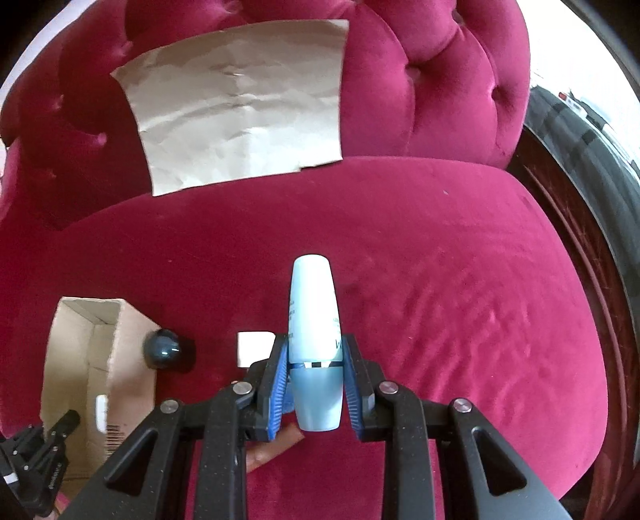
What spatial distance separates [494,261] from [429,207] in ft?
0.35

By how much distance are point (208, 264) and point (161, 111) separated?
248 mm

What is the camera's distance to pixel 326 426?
102 millimetres

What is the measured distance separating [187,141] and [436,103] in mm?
391

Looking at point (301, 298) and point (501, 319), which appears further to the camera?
point (501, 319)

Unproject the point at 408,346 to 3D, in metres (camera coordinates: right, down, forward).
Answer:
(0.081, 0.061, 0.202)

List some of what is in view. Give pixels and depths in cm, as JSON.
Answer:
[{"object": "red velvet sofa seat", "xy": [460, 280], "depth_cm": 23.0}, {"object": "small white block", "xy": [252, 348], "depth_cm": 18.3}, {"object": "pale blue bottle", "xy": [314, 340], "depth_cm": 10.9}, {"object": "crumpled paper sheet", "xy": [240, 104], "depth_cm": 26.7}]

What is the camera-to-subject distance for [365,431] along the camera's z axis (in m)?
0.06

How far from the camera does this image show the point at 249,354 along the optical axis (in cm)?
18.1

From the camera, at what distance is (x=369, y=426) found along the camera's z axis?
0.06m

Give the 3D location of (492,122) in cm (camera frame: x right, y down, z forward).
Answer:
(32.7, -28.8, 29.9)

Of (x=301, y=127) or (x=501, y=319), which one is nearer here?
(x=501, y=319)

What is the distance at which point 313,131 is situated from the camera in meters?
0.31

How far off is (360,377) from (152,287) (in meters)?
0.26

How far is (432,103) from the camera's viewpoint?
0.944ft

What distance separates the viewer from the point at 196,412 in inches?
2.62

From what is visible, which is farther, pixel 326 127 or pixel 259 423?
pixel 326 127

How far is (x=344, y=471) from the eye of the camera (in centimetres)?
15.2
